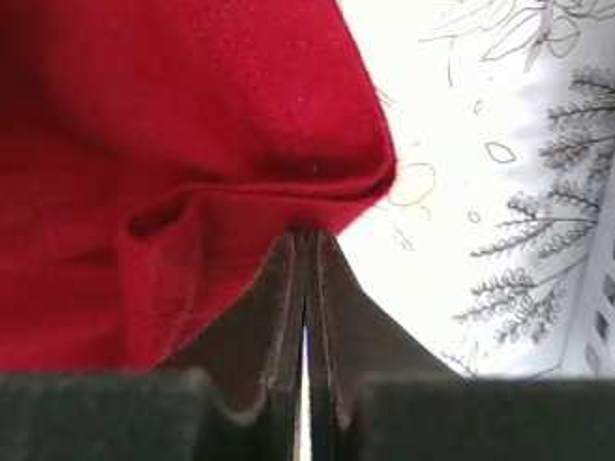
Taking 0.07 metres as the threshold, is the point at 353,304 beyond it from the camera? Yes.
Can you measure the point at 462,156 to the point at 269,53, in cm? 5.9 centimetres.
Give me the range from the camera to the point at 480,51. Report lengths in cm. 16.4 centimetres.
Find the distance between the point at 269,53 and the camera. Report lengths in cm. 14.1 centimetres.
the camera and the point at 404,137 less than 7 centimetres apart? No.
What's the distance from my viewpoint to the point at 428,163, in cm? 17.4 centimetres.
